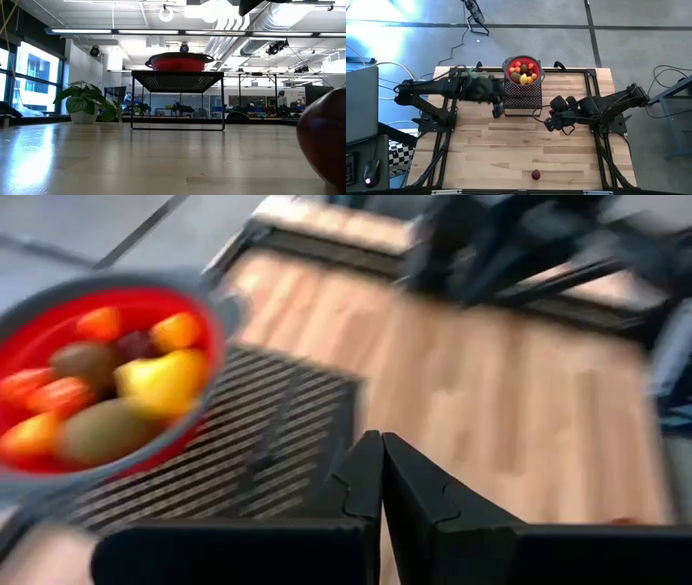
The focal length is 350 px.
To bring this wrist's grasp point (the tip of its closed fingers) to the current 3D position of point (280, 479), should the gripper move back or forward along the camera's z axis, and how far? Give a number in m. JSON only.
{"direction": "forward", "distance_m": 0.193}

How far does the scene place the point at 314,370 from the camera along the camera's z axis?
0.365 meters

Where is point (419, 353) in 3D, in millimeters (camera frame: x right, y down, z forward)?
(113, -62, 559)

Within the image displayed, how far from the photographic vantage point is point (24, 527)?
1.278 feet

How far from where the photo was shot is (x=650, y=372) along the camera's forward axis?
0.556m

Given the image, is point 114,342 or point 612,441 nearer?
point 114,342

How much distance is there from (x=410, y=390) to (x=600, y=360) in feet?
1.089

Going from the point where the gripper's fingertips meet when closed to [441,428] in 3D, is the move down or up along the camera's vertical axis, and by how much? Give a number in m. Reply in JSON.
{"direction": "down", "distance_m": 0.031}

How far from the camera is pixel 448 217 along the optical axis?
1.690ft

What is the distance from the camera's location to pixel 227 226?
2.188m

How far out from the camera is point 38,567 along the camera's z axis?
373 mm

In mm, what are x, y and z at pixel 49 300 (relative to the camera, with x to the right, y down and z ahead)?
(-260, -80, 301)

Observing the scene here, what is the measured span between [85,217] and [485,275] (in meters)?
2.813

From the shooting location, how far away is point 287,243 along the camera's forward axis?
26.78 inches

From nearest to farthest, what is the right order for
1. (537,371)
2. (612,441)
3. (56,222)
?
(612,441) → (537,371) → (56,222)

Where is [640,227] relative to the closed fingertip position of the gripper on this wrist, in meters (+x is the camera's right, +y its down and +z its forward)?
(0.147, -0.107, 0.077)

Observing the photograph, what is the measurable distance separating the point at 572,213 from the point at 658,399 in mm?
483

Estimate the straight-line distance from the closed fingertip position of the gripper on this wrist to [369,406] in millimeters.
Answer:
395

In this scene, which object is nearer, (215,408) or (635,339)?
(215,408)

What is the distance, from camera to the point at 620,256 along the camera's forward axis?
0.192m

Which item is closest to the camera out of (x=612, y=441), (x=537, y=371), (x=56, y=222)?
(x=612, y=441)

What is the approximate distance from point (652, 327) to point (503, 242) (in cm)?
50.8

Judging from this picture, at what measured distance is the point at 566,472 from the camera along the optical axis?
46.3cm

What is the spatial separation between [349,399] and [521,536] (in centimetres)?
31.6

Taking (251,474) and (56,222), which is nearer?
(251,474)

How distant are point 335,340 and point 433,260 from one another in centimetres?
21.9

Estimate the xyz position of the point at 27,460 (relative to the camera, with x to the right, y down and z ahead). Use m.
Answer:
(-0.220, 0.046, 0.238)
